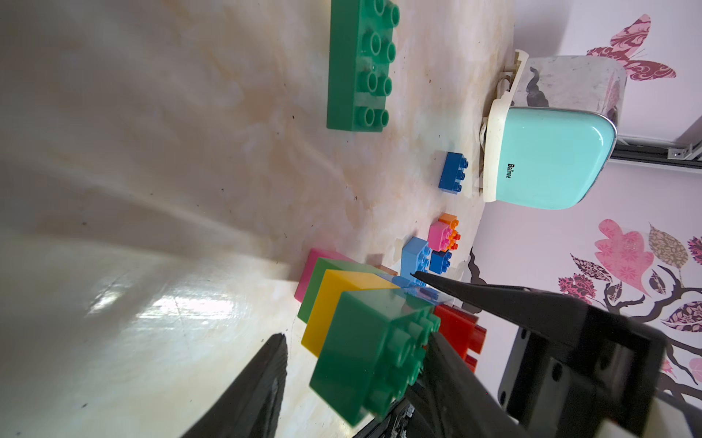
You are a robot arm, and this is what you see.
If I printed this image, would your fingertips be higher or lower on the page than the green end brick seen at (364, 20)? lower
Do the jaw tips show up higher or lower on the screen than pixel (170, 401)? higher
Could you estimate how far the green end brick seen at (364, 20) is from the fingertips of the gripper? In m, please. 0.136 metres
